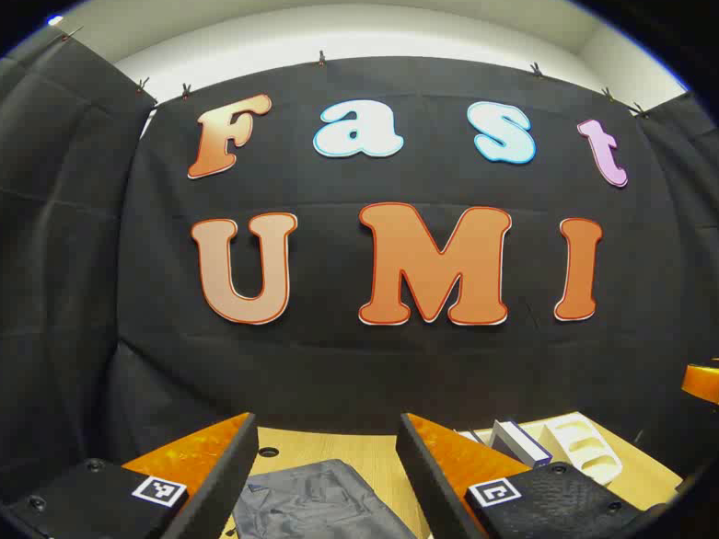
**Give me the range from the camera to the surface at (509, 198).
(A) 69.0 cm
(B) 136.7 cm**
A

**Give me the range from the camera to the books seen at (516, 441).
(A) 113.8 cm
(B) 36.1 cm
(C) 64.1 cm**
B

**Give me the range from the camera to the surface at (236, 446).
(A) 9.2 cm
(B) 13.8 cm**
A

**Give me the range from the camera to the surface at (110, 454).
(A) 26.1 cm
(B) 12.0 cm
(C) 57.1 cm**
C

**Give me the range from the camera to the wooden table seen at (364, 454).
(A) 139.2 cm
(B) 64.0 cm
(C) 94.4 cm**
B

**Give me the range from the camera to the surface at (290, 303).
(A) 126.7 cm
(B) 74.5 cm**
B

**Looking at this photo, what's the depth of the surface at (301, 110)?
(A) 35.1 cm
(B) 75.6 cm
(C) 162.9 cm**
B

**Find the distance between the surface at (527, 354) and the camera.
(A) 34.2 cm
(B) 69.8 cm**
B

